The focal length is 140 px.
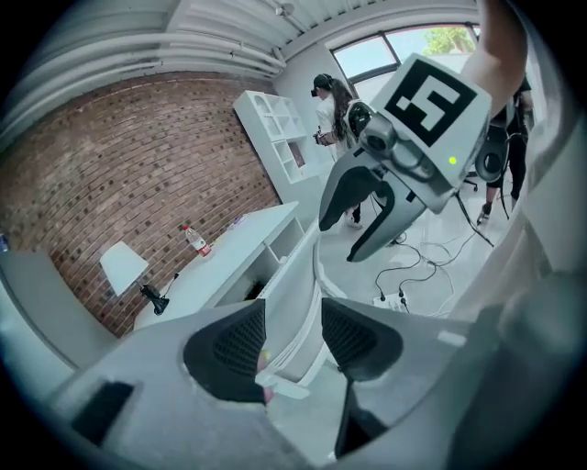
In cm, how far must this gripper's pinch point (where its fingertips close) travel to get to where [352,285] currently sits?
110.3

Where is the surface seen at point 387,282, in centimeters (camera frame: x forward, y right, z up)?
(90.0, 71.1, -38.8)

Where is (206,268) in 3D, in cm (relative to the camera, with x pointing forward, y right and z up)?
(64.6, -45.6, -19.7)

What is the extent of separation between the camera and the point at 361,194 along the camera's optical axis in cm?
16.4

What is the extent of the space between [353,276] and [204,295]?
1071 millimetres

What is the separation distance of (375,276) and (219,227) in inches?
55.39

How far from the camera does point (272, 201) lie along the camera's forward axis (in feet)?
5.619

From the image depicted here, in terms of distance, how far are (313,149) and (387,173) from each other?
8.047 feet

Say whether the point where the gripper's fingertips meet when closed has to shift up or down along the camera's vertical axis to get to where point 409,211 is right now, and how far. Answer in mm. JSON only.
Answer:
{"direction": "up", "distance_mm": 70}

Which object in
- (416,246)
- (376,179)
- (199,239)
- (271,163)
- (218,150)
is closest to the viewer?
(376,179)

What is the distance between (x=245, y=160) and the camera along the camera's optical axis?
4.606 feet

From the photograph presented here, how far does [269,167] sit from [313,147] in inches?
42.77

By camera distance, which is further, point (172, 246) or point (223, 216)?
point (223, 216)

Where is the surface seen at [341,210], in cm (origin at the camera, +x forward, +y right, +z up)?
(16.4, 5.9, 2.5)

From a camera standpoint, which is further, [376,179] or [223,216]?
[223,216]

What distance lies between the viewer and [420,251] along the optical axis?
0.938 metres

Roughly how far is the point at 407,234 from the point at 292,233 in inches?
45.29

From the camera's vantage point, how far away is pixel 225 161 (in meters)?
1.218

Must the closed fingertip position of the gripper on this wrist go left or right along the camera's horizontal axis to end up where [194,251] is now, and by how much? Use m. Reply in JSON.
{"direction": "left", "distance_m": 0.819}

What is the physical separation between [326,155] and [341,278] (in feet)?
6.444

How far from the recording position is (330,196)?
0.152 meters

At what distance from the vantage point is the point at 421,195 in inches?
3.58

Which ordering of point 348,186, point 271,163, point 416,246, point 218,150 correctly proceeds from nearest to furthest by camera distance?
1. point 348,186
2. point 416,246
3. point 218,150
4. point 271,163

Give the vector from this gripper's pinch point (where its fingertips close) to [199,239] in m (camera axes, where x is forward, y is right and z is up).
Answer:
(0.552, -0.515, 0.010)

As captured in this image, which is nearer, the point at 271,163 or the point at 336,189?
the point at 336,189

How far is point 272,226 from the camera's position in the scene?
763 mm

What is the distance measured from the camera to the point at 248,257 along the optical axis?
0.609m
